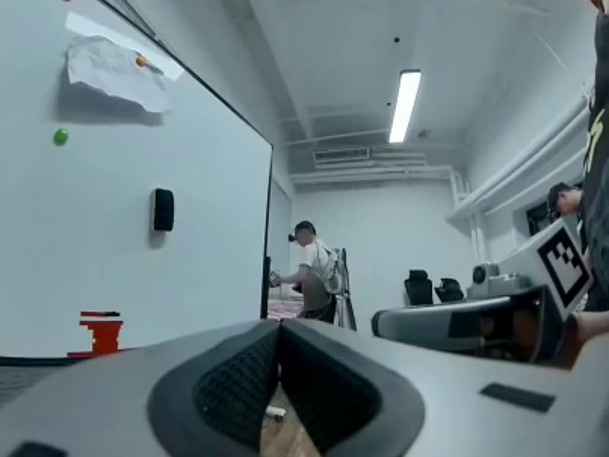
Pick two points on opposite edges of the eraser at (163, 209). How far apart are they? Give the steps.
Actual size: about 10.6 cm
Opposite edges: (163, 189), (163, 232)
Apparent size = 232 - 189 = 43 px
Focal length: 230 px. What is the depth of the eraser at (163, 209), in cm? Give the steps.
Depth = focal length * actual size / apparent size = 230 * 10.6 / 43 = 56.7 cm
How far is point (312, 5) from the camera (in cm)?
194.4
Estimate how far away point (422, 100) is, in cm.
298.9
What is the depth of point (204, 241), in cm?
67.9
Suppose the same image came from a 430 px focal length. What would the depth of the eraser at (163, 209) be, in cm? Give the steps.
Depth = focal length * actual size / apparent size = 430 * 10.6 / 43 = 106.0 cm
